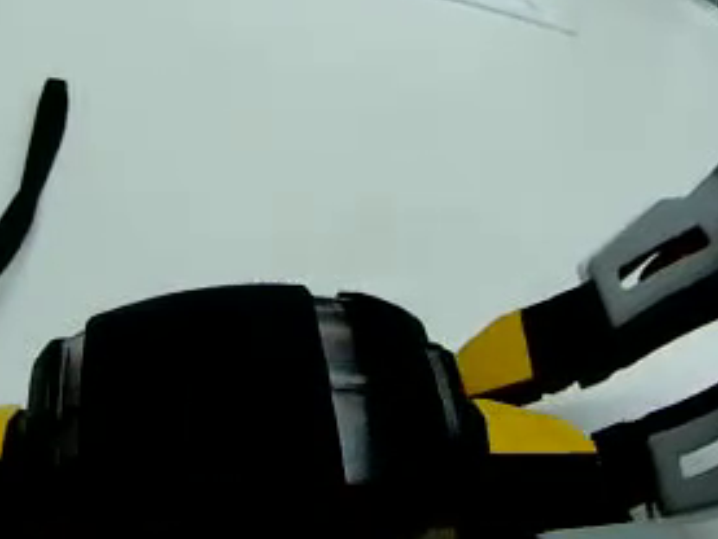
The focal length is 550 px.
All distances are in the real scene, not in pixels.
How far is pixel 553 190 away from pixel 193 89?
20.1 cm

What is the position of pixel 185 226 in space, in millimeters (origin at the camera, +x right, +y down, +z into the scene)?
(-64, -15, 197)

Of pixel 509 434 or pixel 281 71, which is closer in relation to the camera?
pixel 509 434

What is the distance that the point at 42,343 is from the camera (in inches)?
5.95

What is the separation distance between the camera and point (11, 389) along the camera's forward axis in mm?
138

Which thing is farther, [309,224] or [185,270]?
[309,224]

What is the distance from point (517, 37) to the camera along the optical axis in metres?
0.421

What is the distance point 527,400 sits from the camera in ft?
0.487

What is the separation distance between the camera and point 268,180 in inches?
8.85

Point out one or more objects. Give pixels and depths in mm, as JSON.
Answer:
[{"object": "tape measure", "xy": [224, 413], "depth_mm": 75}, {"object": "thin black strap", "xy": [1, 237], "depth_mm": 159}]

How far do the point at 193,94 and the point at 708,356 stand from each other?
308mm

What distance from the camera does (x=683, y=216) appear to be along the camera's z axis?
13.6 cm

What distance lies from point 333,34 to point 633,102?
29.0 cm

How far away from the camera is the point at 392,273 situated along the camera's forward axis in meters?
0.219

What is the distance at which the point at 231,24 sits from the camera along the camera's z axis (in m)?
0.288

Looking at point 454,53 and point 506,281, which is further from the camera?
point 454,53

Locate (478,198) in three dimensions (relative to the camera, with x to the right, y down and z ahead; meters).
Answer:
(0.059, -0.033, 0.266)

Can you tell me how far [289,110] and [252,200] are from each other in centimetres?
6.6
